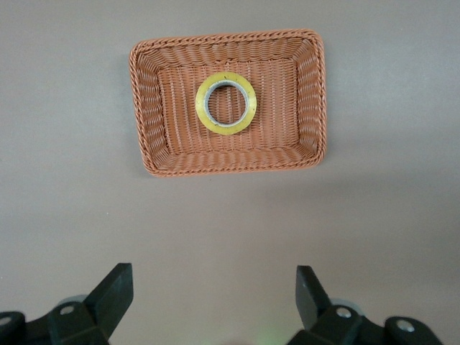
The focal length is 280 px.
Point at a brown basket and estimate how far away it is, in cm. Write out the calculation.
Position in the image: (282, 62)
Opposite edges: (135, 108), (325, 97)
Size in the image = √((325 - 135)² + (108 - 97)²) = 190 px
True size ≈ 34.6 cm
Depth = focal length · true size / size in the image = 280 · 34.6 / 190 = 51.0 cm
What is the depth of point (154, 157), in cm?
54.0
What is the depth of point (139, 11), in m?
0.535
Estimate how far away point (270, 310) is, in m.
0.657
